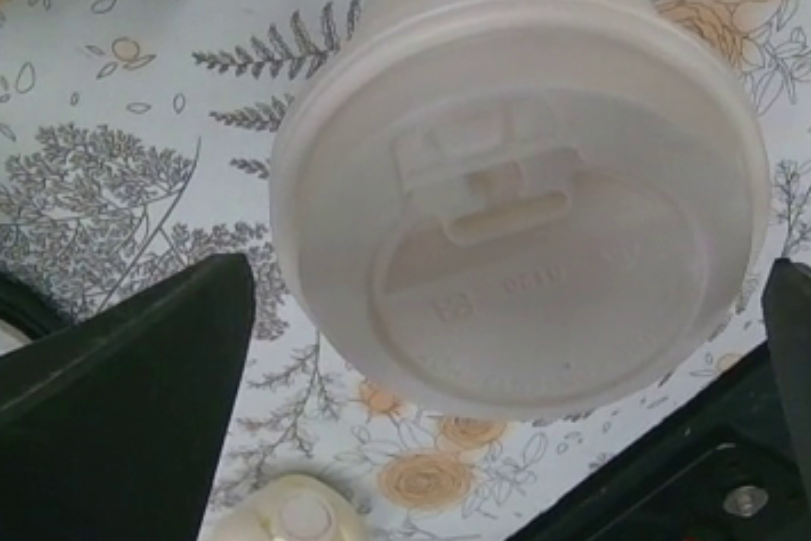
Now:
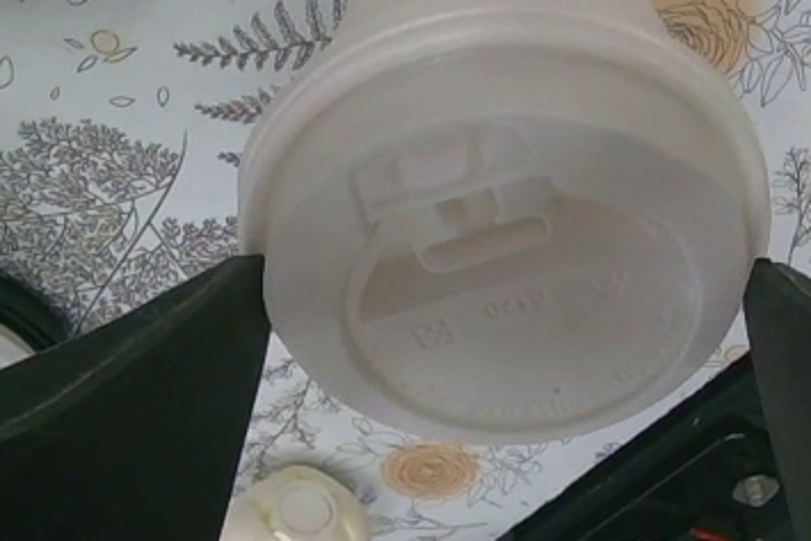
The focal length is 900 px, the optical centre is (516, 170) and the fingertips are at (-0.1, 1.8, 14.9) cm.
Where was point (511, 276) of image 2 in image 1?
[531, 255]
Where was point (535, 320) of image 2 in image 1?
[550, 294]
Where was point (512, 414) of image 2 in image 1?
[523, 389]
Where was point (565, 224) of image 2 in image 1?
[583, 200]
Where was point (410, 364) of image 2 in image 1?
[429, 337]
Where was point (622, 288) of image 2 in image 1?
[633, 263]
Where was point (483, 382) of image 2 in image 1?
[500, 360]
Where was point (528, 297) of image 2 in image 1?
[545, 271]
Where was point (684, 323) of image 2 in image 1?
[689, 297]
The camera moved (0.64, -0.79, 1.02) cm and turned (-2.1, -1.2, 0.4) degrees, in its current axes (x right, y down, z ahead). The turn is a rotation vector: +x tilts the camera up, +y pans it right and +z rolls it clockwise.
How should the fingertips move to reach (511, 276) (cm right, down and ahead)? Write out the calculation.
Same point in image 1: (531, 255)
Lens distortion: small
Corrected for the turn = (531, 255) rotated by (2.1, 1.2, -0.4) degrees = (550, 222)
Disparity in y = 222 - 276 = -54 px
Pixels from centre = 222 - 170 = 52 px
Depth = (focal length * move down - pixels from centre * move ahead) / disparity = (900 * (-0.79) - 52 * 1.02) / (-54) = (-711 - 53.04) / (-54) = -764.04 / (-54) = 14.1 cm
Right of the camera = (x - centre x) * depth / focal length = (511 - 516) * 14.1 / 900 = -0.1 cm
Down from the camera = (y - centre y) * depth / focal length = (276 - 170) * 14.1 / 900 = 1.7 cm
From the fingertips = (right, down, depth) - fingertips = (-0.1, 1.7, 14.1) - (-0.1, 1.8, 14.9) = (0.0, -0.1, -0.8) cm
Between the fingers? yes
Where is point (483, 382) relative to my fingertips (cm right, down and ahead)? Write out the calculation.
Same point in image 1: (500, 360)
Lens distortion: small
Corrected for the turn = (500, 360) rotated by (2.1, 1.2, -0.4) degrees = (520, 326)
Disparity in y = 326 - 382 = -56 px
Pixels from centre = 326 - 170 = 156 px
Depth = (focal length * move down - pixels from centre * move ahead) / disparity = (900 * (-0.79) - 156 * 1.02) / (-56) = (-711 - 159.12) / (-56) = -870.12 / (-56) = 15.5 cm
Right of the camera = (x - centre x) * depth / focal length = (483 - 516) * 15.5 / 900 = -0.6 cm
Down from the camera = (y - centre y) * depth / focal length = (382 - 170) * 15.5 / 900 = 3.7 cm
From the fingertips = (right, down, depth) - fingertips = (-0.6, 3.7, 15.5) - (-0.1, 1.8, 14.9) = (-0.5, 1.9, 0.6) cm
Between the fingers? maybe
